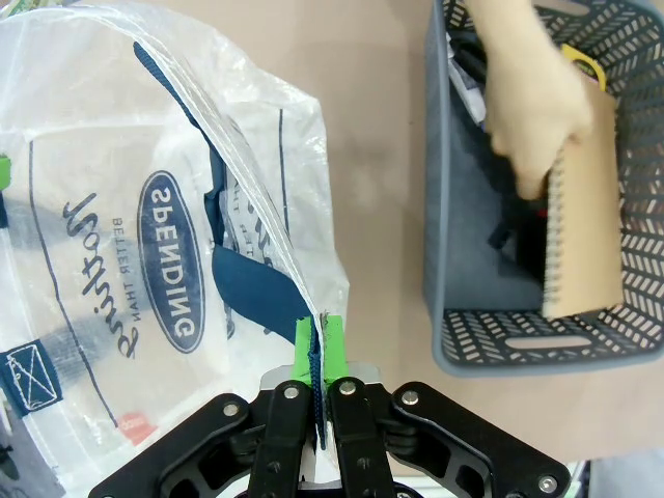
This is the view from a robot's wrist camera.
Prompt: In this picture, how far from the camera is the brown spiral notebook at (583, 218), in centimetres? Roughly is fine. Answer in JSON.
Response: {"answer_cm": 25}

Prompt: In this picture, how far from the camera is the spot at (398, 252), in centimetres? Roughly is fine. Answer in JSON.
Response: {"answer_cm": 36}

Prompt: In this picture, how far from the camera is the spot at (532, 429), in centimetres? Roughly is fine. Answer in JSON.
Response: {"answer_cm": 37}

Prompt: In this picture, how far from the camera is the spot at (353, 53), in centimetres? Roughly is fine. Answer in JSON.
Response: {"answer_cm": 33}

